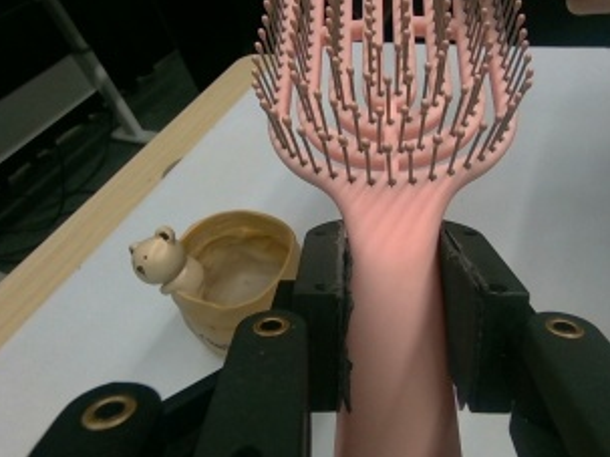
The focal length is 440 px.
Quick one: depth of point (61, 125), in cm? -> 190.6
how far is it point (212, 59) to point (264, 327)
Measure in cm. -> 162.9
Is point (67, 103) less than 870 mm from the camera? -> No.
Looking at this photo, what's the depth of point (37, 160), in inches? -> 76.9
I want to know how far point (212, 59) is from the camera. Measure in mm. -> 1556
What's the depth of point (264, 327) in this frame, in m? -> 0.074
